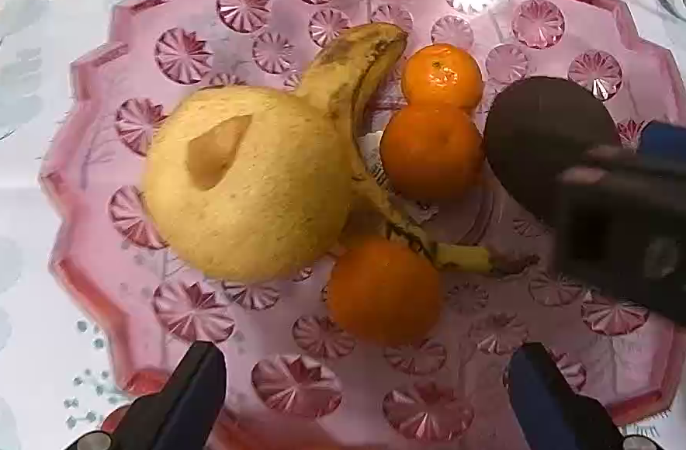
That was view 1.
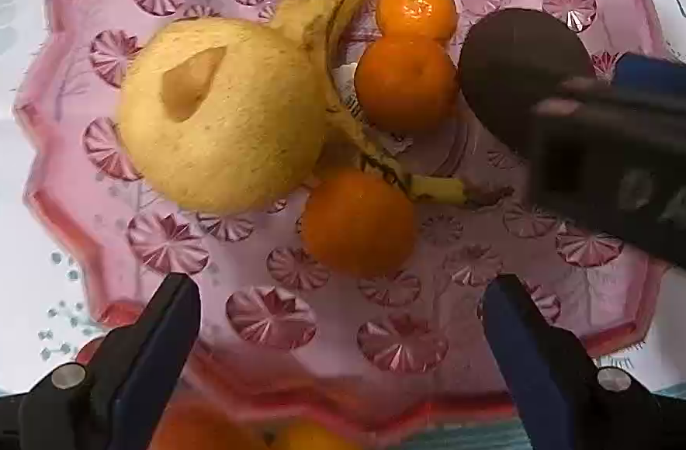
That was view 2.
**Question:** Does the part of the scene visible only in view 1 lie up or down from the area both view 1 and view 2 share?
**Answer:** up

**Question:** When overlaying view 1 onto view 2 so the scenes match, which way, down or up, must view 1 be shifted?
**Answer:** up

